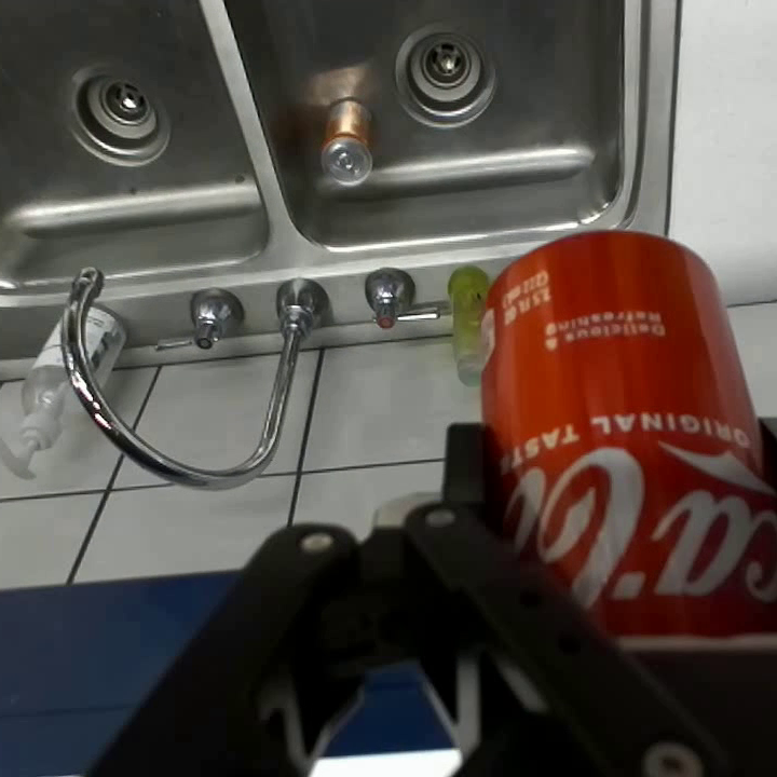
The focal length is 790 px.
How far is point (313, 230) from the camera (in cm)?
89.5
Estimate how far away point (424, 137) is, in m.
0.90
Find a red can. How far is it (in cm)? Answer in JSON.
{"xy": [619, 357], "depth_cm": 14.8}
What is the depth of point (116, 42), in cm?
85.1
